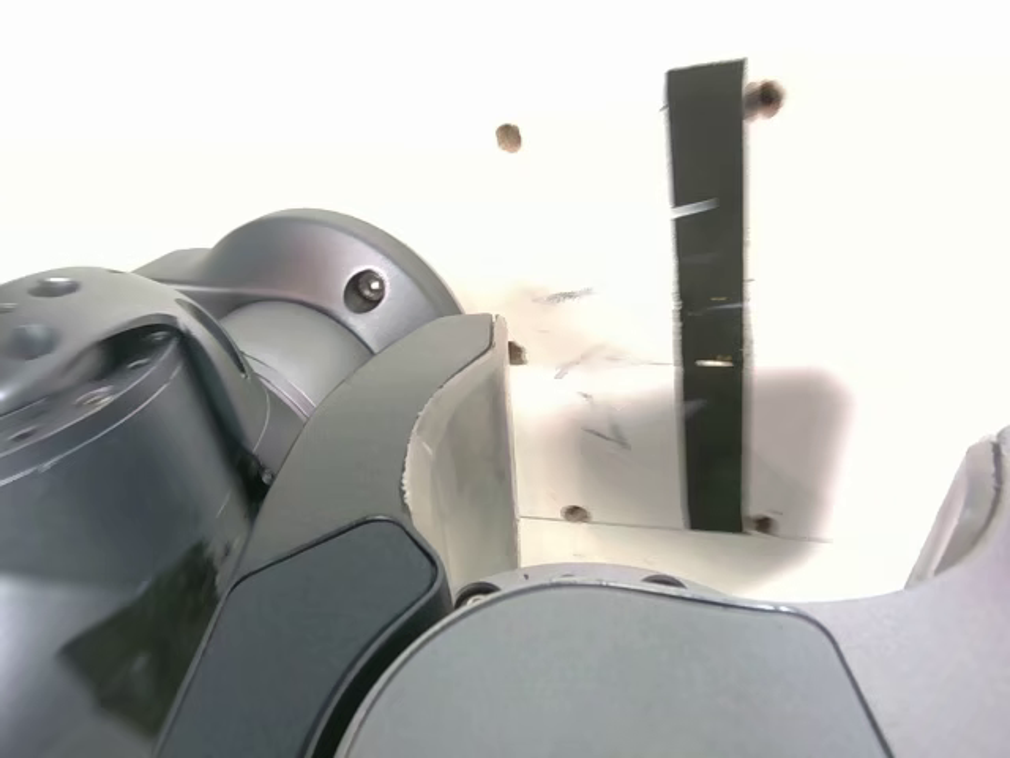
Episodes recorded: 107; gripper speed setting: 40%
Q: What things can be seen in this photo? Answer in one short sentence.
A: A gray robot gripper, a rounded gray and black mechanical part, and a dark strip on a white surface with holes are in view.
Q: Measure the width of the narrow black strip seen at [707, 299] from the image. (in centimetres) A rough figure will do.
A: 2 cm
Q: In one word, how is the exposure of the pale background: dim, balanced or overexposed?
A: Overexposed
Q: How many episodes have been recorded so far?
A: 107 episodes
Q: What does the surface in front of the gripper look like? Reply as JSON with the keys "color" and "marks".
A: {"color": "white", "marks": "small round holes and dark scuffs"}
